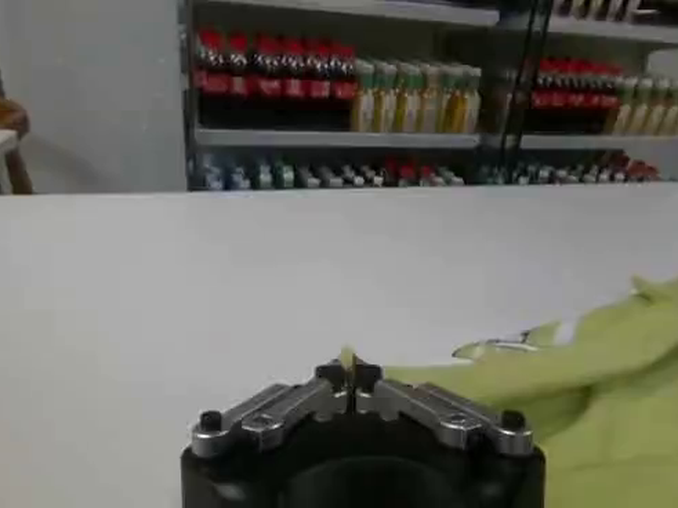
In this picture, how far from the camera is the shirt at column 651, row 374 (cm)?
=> The depth is 31.6 centimeters.
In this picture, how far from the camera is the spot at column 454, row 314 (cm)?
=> The depth is 36.8 centimeters.
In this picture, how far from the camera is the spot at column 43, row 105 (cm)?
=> The depth is 157.6 centimeters.
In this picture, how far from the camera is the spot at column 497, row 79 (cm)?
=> The depth is 141.6 centimeters.
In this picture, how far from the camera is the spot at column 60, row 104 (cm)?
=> The depth is 158.7 centimeters.
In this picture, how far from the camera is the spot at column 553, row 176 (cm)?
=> The depth is 169.5 centimeters.
